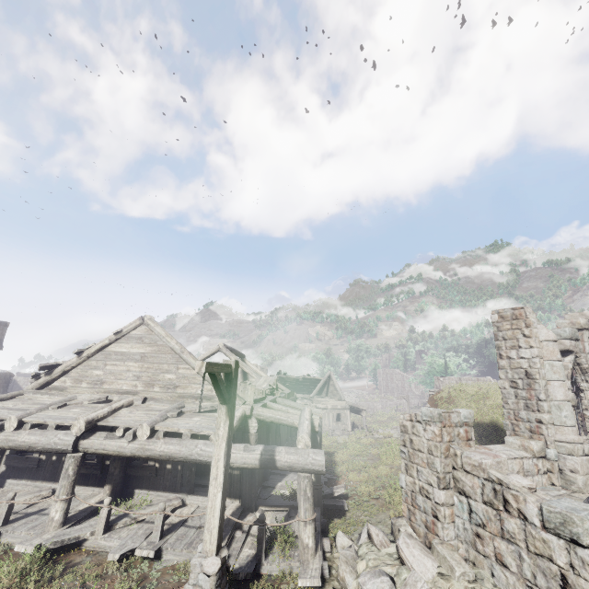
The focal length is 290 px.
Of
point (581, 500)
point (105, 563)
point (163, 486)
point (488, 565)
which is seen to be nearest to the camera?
point (488, 565)

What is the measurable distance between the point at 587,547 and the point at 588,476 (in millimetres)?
5334

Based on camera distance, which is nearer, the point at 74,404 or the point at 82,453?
the point at 82,453

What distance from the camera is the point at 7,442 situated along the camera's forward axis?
28.1ft

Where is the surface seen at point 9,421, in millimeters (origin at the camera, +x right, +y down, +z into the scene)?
(-8508, 3807, 8797)

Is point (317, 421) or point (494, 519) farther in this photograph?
point (317, 421)

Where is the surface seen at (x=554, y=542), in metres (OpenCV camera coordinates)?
(4.50, 4.29, 5.09)

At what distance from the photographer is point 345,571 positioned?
684cm

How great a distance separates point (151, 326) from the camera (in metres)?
11.8

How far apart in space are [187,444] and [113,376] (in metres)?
5.17

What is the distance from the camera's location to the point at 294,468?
25.8 ft

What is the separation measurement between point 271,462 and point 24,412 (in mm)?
7881

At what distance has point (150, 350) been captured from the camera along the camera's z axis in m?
11.6

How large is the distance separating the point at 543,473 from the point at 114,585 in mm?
11554

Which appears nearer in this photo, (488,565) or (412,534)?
(488,565)

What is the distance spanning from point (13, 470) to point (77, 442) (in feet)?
14.8

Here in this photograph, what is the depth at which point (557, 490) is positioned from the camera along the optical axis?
327 inches

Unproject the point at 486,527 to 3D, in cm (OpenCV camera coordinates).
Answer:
(399, 485, 612)

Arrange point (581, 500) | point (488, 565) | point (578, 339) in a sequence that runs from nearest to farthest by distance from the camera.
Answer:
point (488, 565), point (581, 500), point (578, 339)

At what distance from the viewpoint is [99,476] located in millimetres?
10031

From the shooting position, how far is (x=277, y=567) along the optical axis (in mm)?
6840

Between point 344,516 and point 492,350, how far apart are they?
184 ft

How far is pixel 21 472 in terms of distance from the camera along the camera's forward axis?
10289 millimetres
